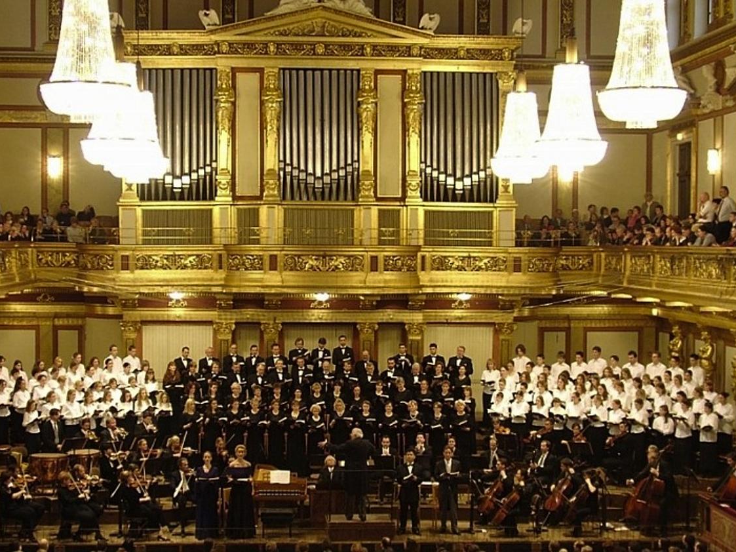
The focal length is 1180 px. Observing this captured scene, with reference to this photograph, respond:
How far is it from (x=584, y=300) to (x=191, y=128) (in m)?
7.68

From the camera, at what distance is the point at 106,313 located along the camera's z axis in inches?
837

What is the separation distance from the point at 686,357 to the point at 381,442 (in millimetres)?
7148

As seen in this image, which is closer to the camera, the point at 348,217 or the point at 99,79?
the point at 99,79

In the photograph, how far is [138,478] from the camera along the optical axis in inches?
570

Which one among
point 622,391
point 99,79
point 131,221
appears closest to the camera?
point 99,79

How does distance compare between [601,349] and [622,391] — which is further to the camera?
[601,349]

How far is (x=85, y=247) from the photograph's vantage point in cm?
1976

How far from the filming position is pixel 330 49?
20334 mm

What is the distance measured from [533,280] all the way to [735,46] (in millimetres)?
4956

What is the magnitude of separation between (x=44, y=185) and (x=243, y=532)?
9846 millimetres

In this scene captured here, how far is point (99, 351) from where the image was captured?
70.4 feet

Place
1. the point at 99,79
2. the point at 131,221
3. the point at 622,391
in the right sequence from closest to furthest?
the point at 99,79 < the point at 622,391 < the point at 131,221

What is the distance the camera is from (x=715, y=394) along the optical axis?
54.9 feet

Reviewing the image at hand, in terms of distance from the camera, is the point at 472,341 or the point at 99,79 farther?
the point at 472,341

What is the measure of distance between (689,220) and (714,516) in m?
6.19

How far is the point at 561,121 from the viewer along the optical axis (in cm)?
924

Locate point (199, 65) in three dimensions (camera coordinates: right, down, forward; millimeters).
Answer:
(-2918, -3640, 20362)

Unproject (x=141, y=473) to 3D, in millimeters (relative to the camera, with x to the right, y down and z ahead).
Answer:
(-2877, 2508, 14892)

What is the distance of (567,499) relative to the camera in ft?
48.3

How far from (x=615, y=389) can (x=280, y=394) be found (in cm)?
485

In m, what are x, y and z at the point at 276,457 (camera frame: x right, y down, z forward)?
(-1.30, 2.57, 16.63)

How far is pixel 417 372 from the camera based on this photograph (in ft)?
59.3
